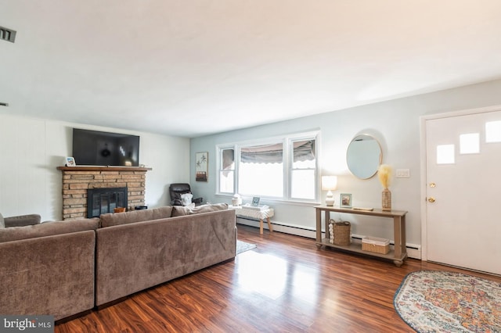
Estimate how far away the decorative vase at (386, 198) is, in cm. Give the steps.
Endpoints: (386, 188), (387, 211)
Real size: about 33.8 cm
Size in pixels = sqrt((387 - 386)^2 + (211 - 188)^2) = 23 px
Focal length: about 230 px
Depth = focal length * real size / size in pixels = 230 * 33.8 / 23 = 338.0 cm
